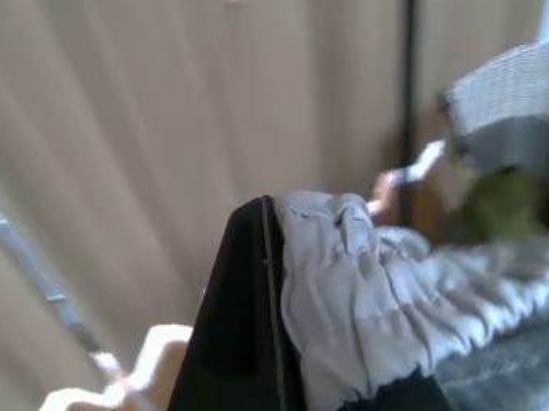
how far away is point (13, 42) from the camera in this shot It's about 653mm away.
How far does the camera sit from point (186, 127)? 877mm or so.
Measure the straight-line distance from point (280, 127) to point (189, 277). That's roughly 357mm.
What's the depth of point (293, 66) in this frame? Point (293, 66) sits about 942mm away.
